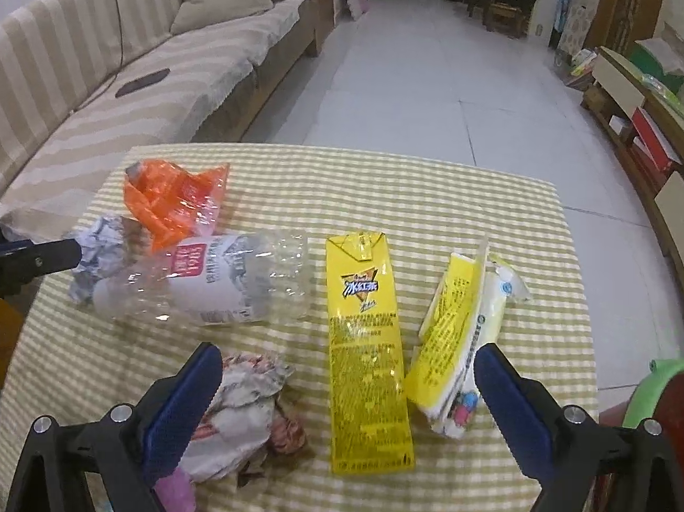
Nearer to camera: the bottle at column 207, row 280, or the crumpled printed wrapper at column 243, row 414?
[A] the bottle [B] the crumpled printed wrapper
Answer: B
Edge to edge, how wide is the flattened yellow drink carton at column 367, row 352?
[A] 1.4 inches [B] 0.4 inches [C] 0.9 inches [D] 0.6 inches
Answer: A
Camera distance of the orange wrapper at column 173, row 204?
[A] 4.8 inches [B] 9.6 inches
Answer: B
